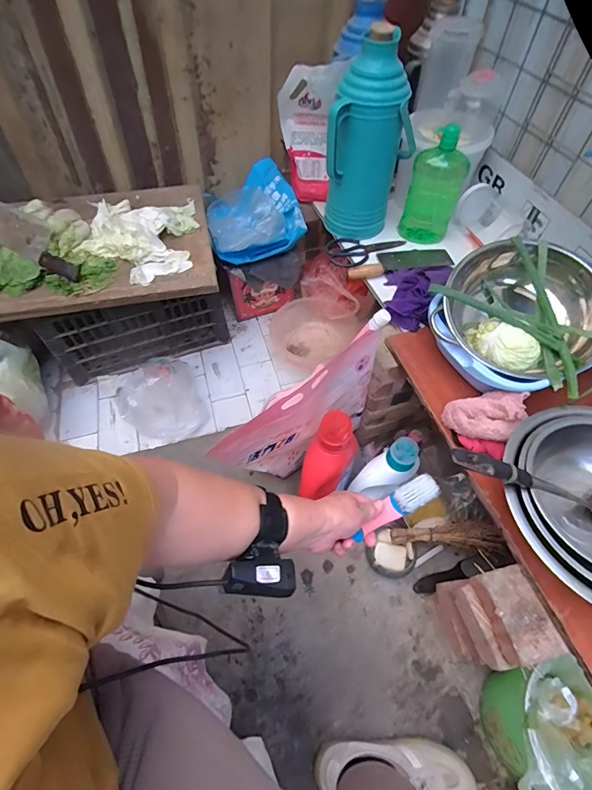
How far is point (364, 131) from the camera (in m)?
0.76
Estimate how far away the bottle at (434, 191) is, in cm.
86.8
